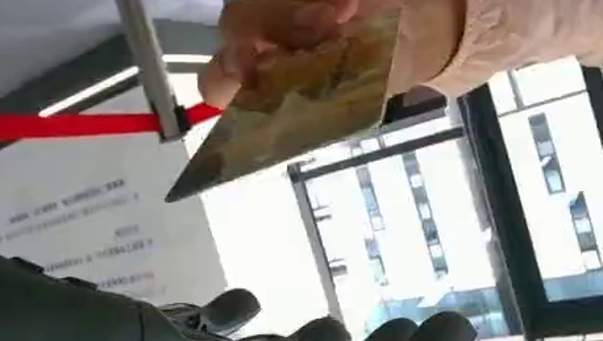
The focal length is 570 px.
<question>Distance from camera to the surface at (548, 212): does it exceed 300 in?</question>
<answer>no</answer>
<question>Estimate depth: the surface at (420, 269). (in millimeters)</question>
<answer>about 4106 mm</answer>
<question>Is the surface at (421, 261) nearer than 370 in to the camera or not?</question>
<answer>yes</answer>
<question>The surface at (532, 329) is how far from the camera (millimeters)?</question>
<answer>about 3528 mm</answer>
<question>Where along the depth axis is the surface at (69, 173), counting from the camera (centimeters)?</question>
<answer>about 379.5 cm</answer>
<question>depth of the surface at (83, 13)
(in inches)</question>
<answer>about 114.2 in</answer>
